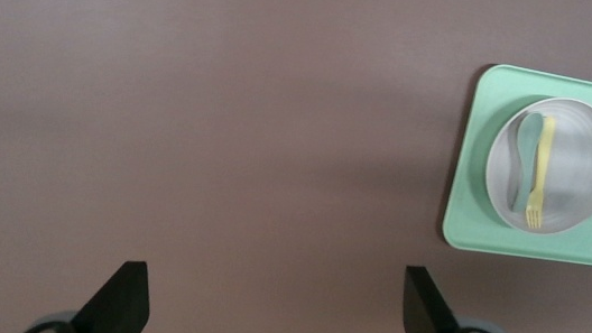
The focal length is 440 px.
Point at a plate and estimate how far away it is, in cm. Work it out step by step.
Pixel: (585, 155)
Endpoints: (535, 232), (568, 98)
Apparent size = √((568 − 535)² + (232 − 98)²) = 138 px
True size ≈ 19.3 cm
Depth = focal length × true size ÷ apparent size = 440 × 19.3 ÷ 138 = 61.5 cm
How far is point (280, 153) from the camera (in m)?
0.57
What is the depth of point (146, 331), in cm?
59.0
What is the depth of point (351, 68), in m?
0.57
